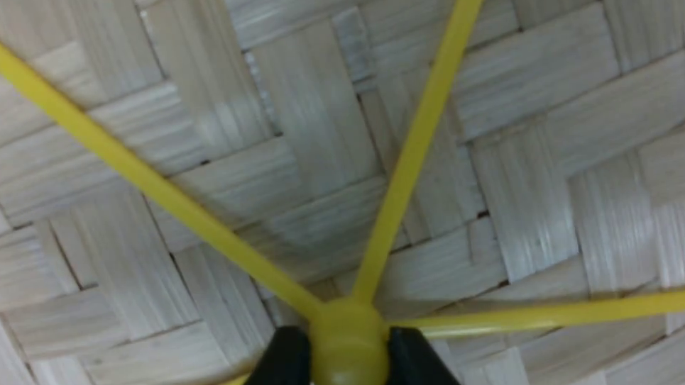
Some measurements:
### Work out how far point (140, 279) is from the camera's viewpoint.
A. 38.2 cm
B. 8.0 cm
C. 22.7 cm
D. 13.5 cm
D. 13.5 cm

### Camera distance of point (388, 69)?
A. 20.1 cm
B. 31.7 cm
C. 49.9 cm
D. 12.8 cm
D. 12.8 cm

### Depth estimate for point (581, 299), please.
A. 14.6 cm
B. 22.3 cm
A. 14.6 cm

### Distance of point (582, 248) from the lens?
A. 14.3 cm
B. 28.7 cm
A. 14.3 cm

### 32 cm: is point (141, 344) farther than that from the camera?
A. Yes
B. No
B. No

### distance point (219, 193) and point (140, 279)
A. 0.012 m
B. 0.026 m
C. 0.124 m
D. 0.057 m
B. 0.026 m

